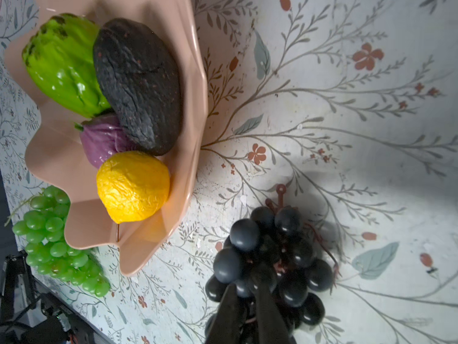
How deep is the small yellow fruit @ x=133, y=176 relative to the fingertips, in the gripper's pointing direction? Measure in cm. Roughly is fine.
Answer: 7 centimeters more.
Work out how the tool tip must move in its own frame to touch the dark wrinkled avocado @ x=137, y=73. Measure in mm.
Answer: You'd move 77 millimeters to the left, 86 millimeters up and 93 millimeters forward.
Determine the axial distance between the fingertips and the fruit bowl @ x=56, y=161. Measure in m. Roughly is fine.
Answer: That'd be 0.14 meters.
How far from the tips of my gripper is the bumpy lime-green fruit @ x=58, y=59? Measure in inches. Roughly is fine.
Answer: That's about 8 inches.
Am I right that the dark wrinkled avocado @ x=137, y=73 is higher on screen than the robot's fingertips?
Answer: Yep.
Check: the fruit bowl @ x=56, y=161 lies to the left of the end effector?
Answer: Yep.
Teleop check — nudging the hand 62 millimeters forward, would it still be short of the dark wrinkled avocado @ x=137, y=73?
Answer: Yep.
